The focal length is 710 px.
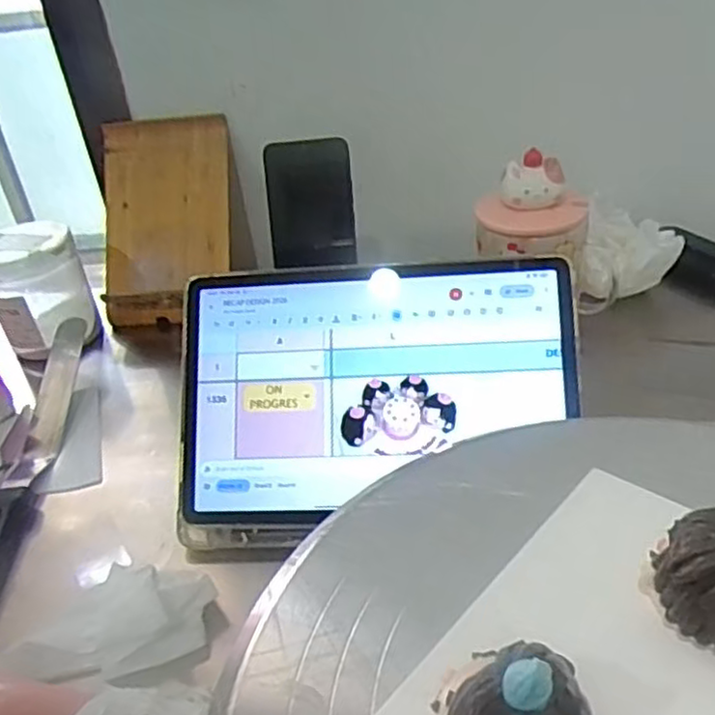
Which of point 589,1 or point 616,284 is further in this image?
point 589,1

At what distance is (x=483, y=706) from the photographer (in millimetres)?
179

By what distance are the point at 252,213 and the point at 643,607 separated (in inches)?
22.60

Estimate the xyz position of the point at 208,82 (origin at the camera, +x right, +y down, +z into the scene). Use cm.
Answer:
(-14.1, -26.0, 66.8)

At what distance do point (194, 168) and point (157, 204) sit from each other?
2.05 inches

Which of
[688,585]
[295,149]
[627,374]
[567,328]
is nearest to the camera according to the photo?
[688,585]

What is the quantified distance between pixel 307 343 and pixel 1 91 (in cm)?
196.9

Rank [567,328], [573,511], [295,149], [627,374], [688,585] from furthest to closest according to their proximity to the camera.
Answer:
[295,149], [627,374], [567,328], [573,511], [688,585]

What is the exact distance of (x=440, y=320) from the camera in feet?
1.499

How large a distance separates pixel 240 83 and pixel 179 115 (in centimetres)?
6.7

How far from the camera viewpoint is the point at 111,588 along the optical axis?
1.356ft

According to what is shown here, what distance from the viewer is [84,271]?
67.7 centimetres

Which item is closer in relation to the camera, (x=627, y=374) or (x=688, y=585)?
(x=688, y=585)

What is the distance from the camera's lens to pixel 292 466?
460 millimetres

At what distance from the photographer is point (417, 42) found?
0.664m

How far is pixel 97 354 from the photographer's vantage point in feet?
2.219

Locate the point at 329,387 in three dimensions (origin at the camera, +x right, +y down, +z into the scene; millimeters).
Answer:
(-18, 20, 462)

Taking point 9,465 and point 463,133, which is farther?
point 463,133

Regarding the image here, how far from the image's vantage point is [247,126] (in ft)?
2.277

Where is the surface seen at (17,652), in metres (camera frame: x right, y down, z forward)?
(-0.192, 0.167, 0.399)

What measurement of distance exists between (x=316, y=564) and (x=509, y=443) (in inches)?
4.01

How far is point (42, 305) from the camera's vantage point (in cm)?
65.5

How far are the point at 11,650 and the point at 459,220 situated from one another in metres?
0.524
